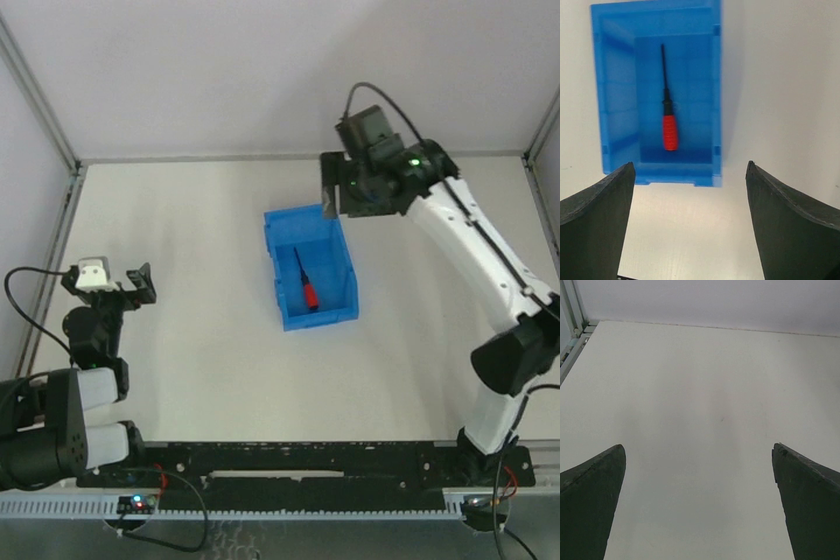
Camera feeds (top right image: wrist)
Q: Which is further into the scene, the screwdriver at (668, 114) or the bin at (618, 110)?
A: The screwdriver.
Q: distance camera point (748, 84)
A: 39.0 centimetres.
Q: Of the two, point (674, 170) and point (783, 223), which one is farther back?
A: Point (674, 170).
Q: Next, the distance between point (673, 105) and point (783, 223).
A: 33.4 centimetres.
